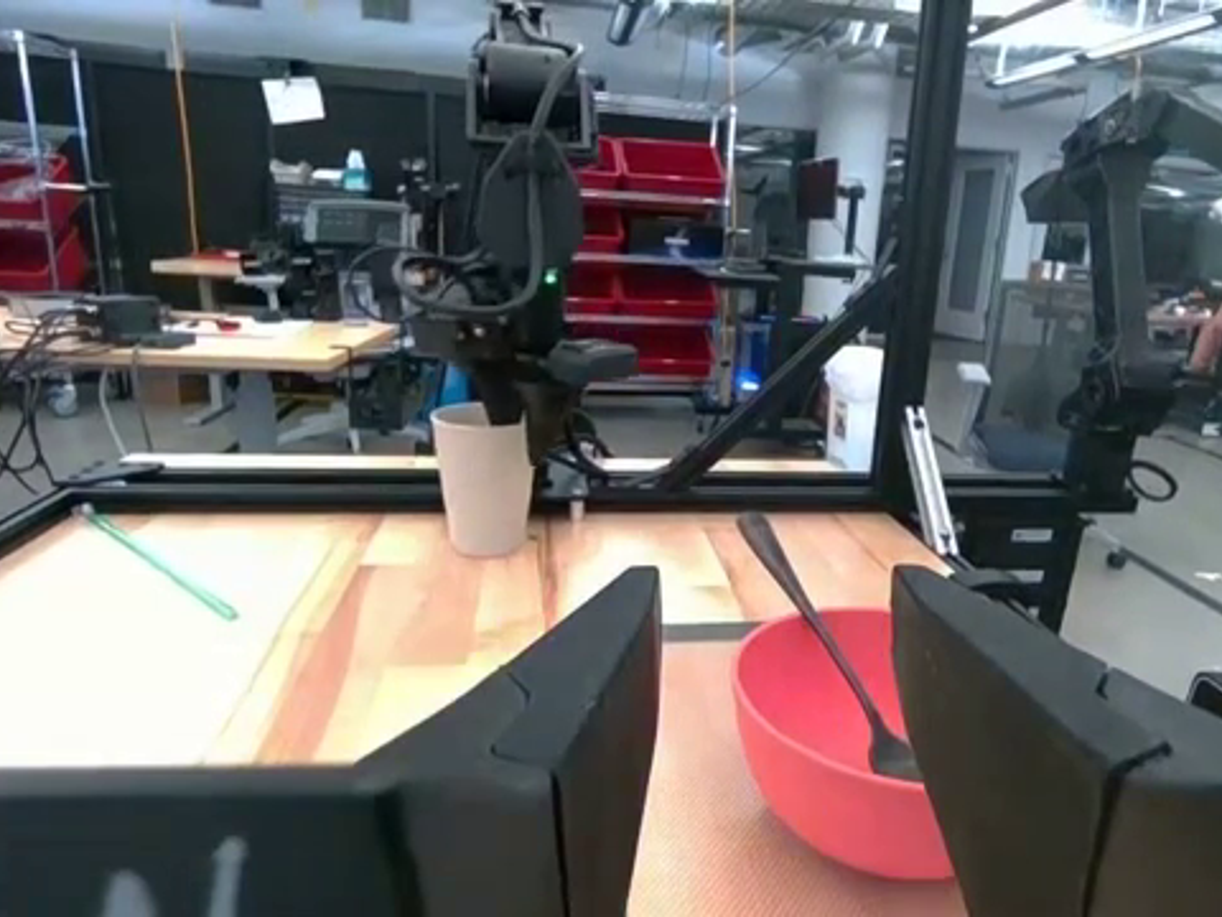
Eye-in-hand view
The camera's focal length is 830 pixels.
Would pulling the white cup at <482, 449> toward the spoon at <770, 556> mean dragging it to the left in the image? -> No
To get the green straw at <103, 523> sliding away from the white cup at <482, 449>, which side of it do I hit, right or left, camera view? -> Right
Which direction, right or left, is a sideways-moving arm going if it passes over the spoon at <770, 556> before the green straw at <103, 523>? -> Left
